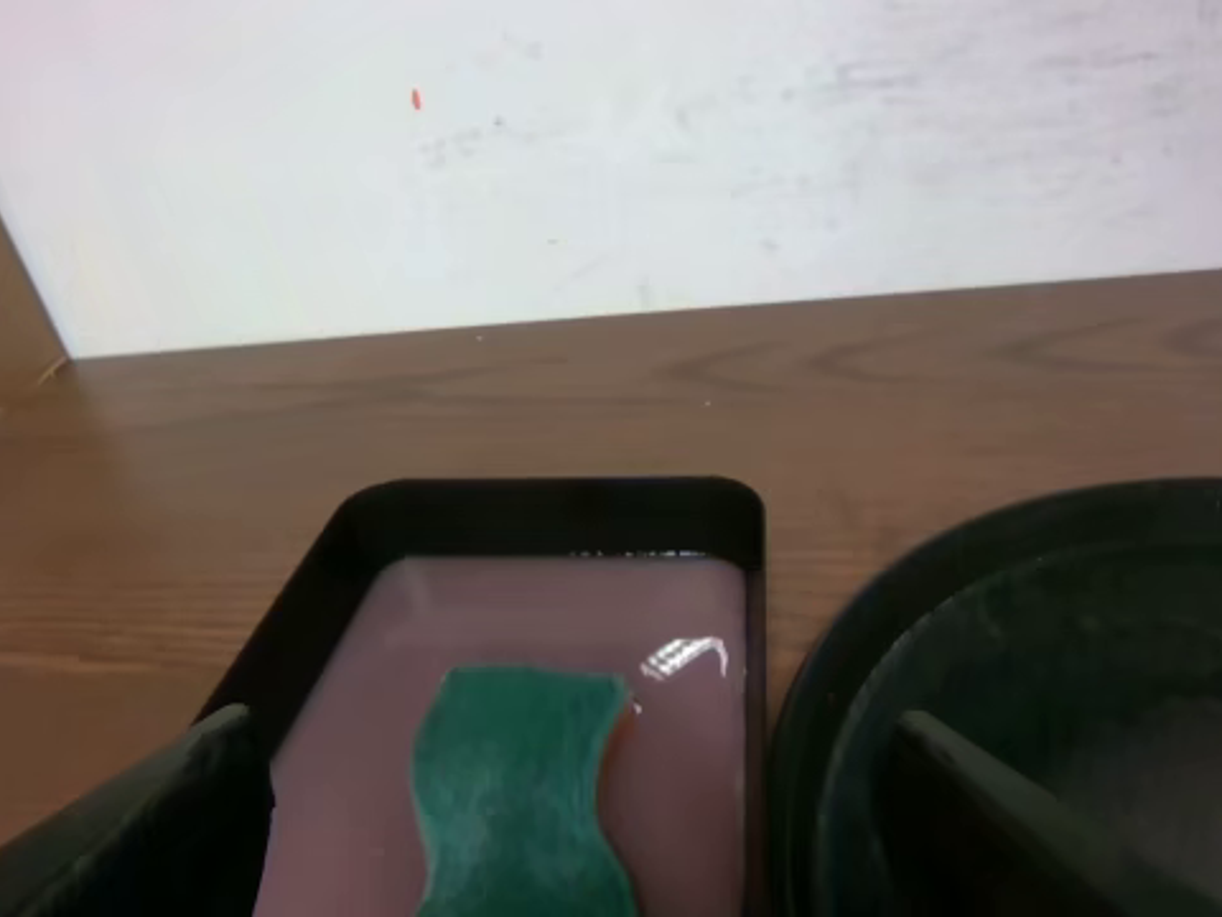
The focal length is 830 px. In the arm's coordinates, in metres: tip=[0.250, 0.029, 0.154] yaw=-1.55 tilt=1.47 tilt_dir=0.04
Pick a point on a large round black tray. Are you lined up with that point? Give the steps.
Large round black tray: at (1078, 523)
Spot straight below the gripper: below the image
Gap right in the image ≈ 0.191 m
Gap up in the image ≈ 0.212 m
Image right, in the arm's axes = (cos(yaw), sin(yaw)) = (cos(-1.55), sin(-1.55)) = (0.021, -1.000)
Image up, in the arm's axes = (-sin(yaw), cos(yaw)) = (1.000, 0.021)
Move = gap right × image right + gap up × image up = 0.191 × (0.021, -1.000) + 0.212 × (1.000, 0.021) = (0.216, -0.187) m
Goal = tip + move = (0.250, 0.029) + (0.216, -0.187) = (0.466, -0.158) m
Length of the move = √(0.216² + (-0.187)²) = 0.286 m
Lined up (within 0.02 m)? 0.286 ≥ 0.02, so no
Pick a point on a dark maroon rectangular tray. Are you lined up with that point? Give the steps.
Dark maroon rectangular tray: at (518, 599)
Spot straight below the gripper: below the image
Gap right in the image ≈ -0.045 m
Gap up in the image ≈ 0.214 m
Image right, in the arm's axes = (cos(yaw), sin(yaw)) = (cos(-1.55), sin(-1.55)) = (0.021, -1.000)
Image up, in the arm's axes = (-sin(yaw), cos(yaw)) = (1.000, 0.021)
Move = gap right × image right + gap up × image up = -0.045 × (0.021, -1.000) + 0.214 × (1.000, 0.021) = (0.213, 0.049) m
Goal = tip + move = (0.250, 0.029) + (0.213, 0.049) = (0.463, 0.078) m
Length of the move = √(0.213² + 0.049²) = 0.219 m
Lined up (within 0.02 m)? 0.219 ≥ 0.02, so no
